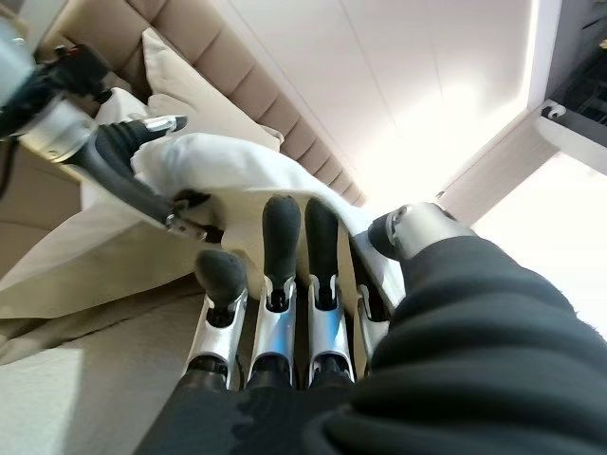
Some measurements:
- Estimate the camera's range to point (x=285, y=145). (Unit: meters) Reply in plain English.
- Point (x=285, y=145) lies at roughly 1.707 m from the camera.
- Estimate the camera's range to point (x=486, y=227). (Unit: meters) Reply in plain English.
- Point (x=486, y=227) lies at roughly 3.216 m from the camera.
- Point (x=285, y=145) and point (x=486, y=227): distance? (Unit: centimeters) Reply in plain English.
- Taking depth into account, point (x=285, y=145) and point (x=486, y=227) are 263.6 cm apart.
